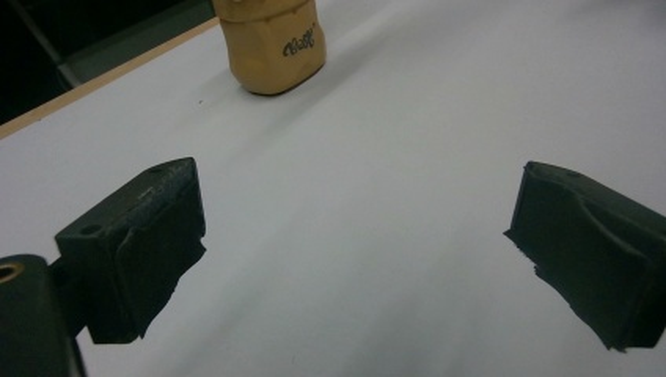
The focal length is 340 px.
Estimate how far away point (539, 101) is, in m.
0.220
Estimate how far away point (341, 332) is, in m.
0.136
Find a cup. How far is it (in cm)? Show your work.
Pixel: (270, 43)
Endpoints: (229, 51), (321, 27)
Apparent span = √((321 - 229)² + (51 - 27)²) = 95 px
Real span ≈ 7.7 cm
Depth = focal length × real span / apparent span = 340 × 7.7 / 95 = 27.6 cm
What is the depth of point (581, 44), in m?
0.260
